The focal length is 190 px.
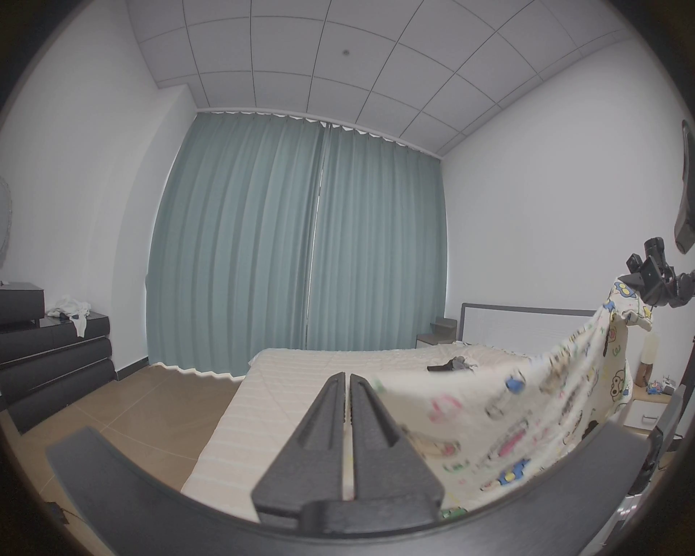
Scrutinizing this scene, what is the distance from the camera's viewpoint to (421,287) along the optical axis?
2103mm

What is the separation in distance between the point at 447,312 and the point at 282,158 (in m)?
2.594

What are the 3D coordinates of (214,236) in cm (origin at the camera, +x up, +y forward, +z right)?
(39.1, 152.5, -124.5)

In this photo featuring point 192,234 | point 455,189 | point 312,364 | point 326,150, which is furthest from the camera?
point 455,189

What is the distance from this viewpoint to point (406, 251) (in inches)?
80.71

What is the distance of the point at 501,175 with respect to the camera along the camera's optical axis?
1.403 meters

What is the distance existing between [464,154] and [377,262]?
72.16 inches

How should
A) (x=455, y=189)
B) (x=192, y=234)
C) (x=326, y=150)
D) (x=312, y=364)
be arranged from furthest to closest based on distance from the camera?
1. (x=455, y=189)
2. (x=326, y=150)
3. (x=192, y=234)
4. (x=312, y=364)

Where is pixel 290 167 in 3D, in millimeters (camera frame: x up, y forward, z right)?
(1149, 1733, -580)

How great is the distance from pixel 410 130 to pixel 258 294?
8.474 ft

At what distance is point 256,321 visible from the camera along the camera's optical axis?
5.221 feet

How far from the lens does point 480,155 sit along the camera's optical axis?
1.621 meters

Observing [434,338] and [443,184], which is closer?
[434,338]

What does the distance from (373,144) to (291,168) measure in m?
1.096

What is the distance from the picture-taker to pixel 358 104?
1.617 metres

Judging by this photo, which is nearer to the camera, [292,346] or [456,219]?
[292,346]

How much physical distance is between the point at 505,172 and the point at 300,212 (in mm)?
2104

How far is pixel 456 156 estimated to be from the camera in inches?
78.79

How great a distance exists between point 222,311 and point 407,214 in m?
2.219

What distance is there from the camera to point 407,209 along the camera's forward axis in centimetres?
208.8

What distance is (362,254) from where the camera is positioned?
1.897m

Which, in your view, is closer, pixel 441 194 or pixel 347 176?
pixel 347 176

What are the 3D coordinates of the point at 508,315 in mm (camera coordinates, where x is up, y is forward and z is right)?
(-331, 1318, 1428)
